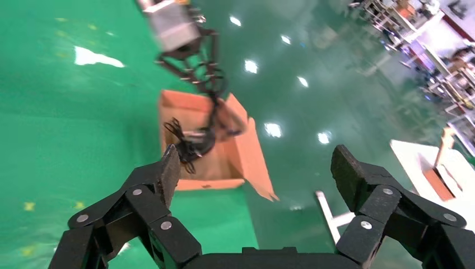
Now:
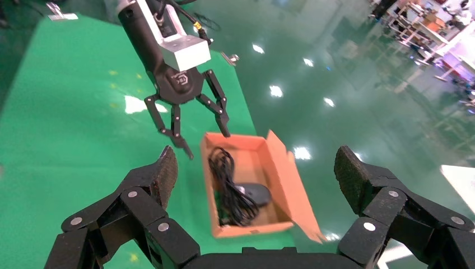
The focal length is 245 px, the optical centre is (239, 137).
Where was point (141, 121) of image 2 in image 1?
[93, 73]
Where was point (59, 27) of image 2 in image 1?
out of view
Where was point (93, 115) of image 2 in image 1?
[36, 65]
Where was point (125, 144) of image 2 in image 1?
[74, 98]
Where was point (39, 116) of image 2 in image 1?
out of view
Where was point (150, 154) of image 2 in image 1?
[103, 111]
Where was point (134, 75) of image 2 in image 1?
[87, 25]
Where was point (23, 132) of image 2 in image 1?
out of view
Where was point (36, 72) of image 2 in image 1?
out of view
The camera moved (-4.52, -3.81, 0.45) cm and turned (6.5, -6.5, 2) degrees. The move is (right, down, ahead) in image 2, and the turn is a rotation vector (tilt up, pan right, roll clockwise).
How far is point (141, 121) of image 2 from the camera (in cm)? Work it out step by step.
Match in image 1: (93, 73)
Lens distortion: small
With the camera's turn undone = (93, 73) rotated by (-6.5, 6.5, -2) degrees = (129, 109)
Shift in x = 129 − 141 = -12 px
Pixels from centre = 129 − 239 = -110 px
Depth = (focal length × move right − pixels from centre × move ahead) ÷ shift = (245 × (-4.52) − (-110) × 0.45) ÷ (-12) = (-1107.4 − (-49.5)) ÷ (-12) = -1057.9 ÷ (-12) = 88.2 cm
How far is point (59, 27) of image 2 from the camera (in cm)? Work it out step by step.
Match in image 1: out of view, so can't triangulate
Depth by eye ≈ 99.3 cm
